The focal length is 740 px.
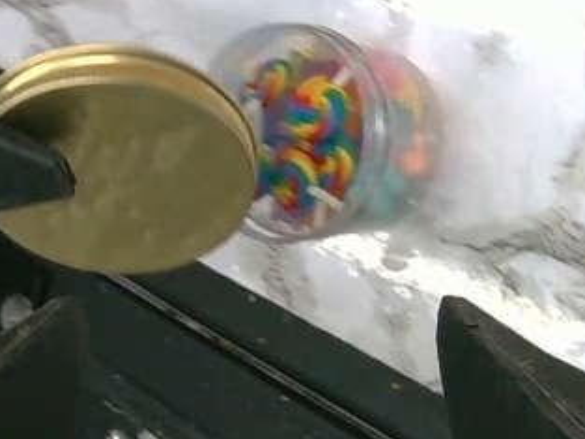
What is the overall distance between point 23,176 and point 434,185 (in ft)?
0.565

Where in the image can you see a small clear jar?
(341, 126)

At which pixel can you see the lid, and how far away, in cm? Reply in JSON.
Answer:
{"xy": [126, 159], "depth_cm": 20.5}

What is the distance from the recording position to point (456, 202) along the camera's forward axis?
0.300m

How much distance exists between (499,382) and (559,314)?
0.187 m

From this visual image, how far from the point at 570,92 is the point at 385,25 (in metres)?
0.084

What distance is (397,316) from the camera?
1.039ft

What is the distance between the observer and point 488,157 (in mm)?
293

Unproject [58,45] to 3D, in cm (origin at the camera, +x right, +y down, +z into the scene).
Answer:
(-13.8, -10.2, 43.2)

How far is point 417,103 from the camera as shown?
0.943ft

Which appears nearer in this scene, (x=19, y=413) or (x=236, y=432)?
(x=19, y=413)

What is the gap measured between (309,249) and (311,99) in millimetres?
86

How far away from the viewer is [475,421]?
0.399 ft

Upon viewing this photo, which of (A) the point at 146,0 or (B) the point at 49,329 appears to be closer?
(B) the point at 49,329

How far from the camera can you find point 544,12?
0.280 m

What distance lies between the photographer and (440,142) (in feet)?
0.993

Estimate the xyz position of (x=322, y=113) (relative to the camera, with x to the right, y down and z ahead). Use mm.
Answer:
(11, -40, 274)

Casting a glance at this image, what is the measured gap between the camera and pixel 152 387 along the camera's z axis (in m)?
0.397

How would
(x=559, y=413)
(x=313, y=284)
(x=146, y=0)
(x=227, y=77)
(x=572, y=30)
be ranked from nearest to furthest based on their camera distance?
(x=559, y=413)
(x=572, y=30)
(x=227, y=77)
(x=313, y=284)
(x=146, y=0)
